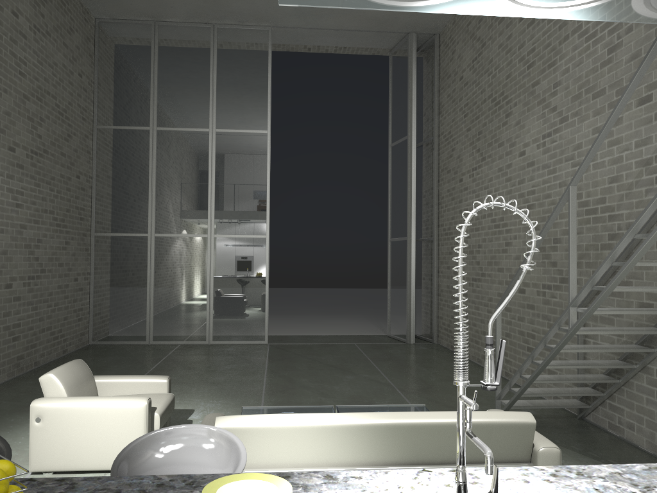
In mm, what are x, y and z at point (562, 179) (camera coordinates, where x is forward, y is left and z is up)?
(6225, -2559, 734)

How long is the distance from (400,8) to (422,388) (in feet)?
21.2

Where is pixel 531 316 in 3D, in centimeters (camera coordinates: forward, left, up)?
(694, -248, -86)

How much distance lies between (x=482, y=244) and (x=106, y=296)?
670cm

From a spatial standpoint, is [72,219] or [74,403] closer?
[74,403]

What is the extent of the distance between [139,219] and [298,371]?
4535 mm

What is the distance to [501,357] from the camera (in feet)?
4.25

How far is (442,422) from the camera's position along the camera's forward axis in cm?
315

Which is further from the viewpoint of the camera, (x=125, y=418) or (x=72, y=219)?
(x=72, y=219)

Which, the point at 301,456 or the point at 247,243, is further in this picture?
the point at 247,243

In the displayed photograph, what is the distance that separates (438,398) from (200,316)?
17.8 feet

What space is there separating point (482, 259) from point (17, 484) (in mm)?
7830

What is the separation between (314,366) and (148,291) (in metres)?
3.81

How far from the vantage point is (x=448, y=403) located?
631cm

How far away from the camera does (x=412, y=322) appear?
10879mm

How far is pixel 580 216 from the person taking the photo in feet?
19.1

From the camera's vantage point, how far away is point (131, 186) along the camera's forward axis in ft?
34.4

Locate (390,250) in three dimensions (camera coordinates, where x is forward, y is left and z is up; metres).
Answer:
(11.82, -1.29, -0.09)

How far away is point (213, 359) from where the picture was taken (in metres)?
8.98

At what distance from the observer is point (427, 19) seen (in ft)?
34.2

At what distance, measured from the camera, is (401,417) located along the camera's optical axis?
3158 millimetres

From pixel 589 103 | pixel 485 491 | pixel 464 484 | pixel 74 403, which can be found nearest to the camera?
pixel 464 484

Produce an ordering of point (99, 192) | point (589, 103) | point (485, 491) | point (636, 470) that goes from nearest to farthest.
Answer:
point (485, 491), point (636, 470), point (589, 103), point (99, 192)
